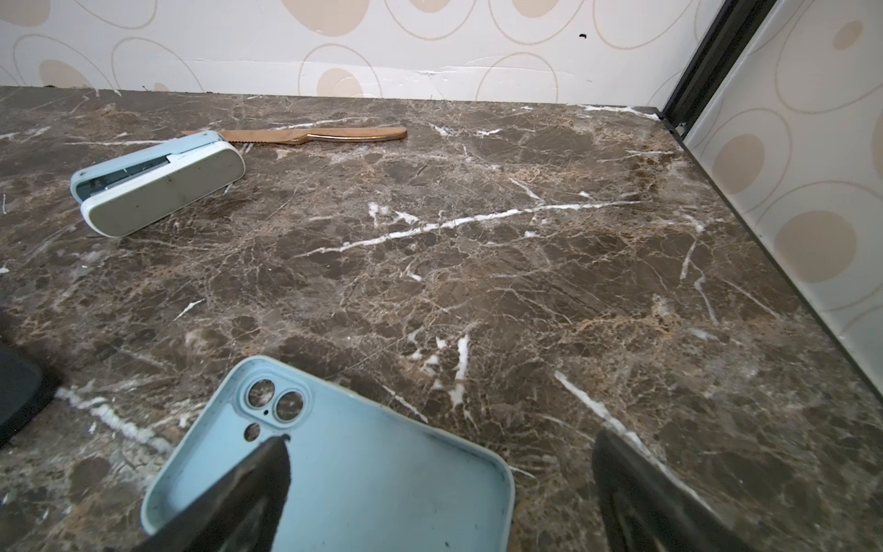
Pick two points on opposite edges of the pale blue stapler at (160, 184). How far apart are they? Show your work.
Real span ≈ 5.1 cm
Edges: (144, 149), (173, 212)
Span in pixels = sqrt((173 - 144)^2 + (212 - 149)^2) = 69 px
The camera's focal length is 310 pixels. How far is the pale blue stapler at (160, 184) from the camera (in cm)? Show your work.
Distance = focal length * real span / span in pixels = 310 * 5.1 / 69 = 22.9 cm
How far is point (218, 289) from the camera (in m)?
0.200
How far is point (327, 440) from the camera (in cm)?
14.8
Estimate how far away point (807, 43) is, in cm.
27.1
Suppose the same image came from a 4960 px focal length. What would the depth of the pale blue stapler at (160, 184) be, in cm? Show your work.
Distance = focal length * real span / span in pixels = 4960 * 5.1 / 69 = 366.6 cm
